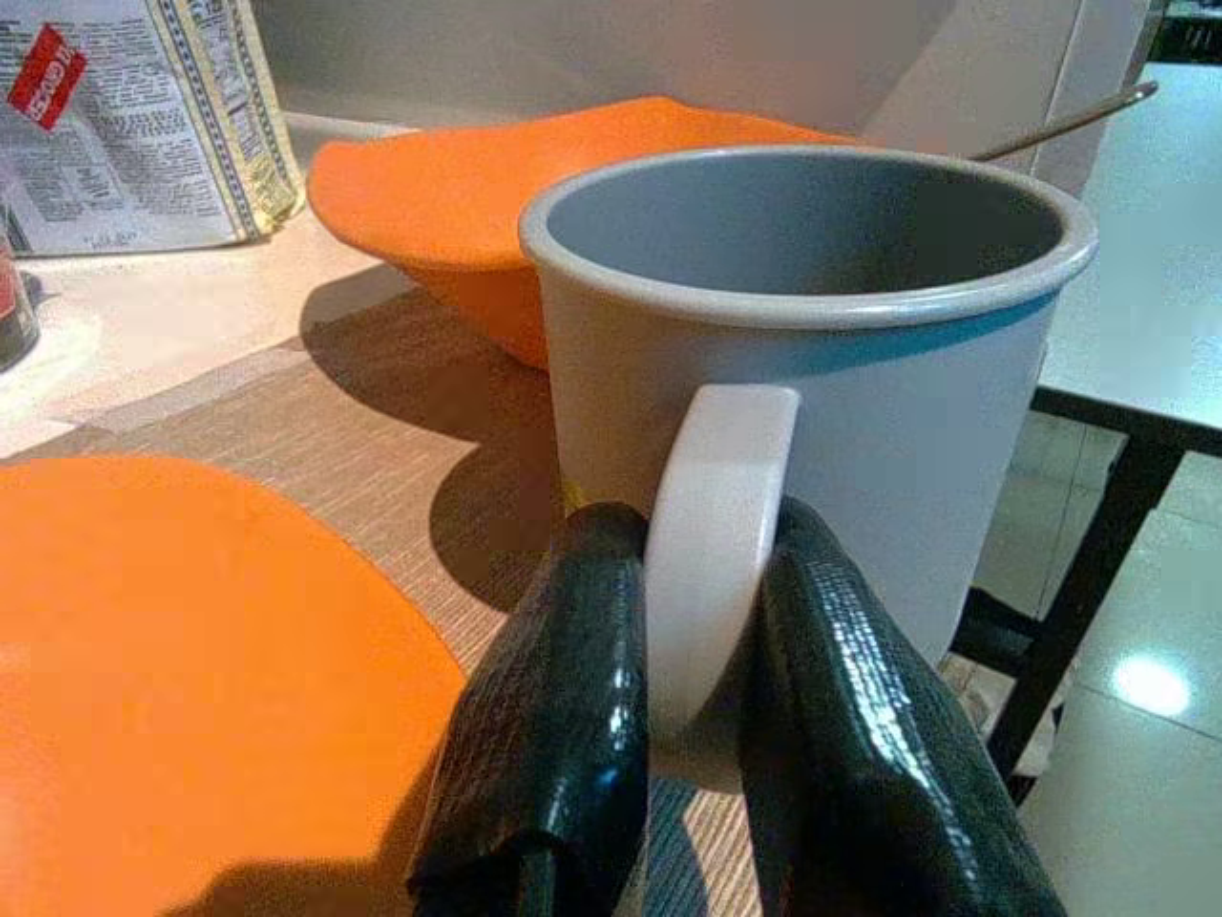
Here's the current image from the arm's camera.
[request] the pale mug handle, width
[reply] approximately 1.1 cm
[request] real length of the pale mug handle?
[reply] approximately 4.6 cm
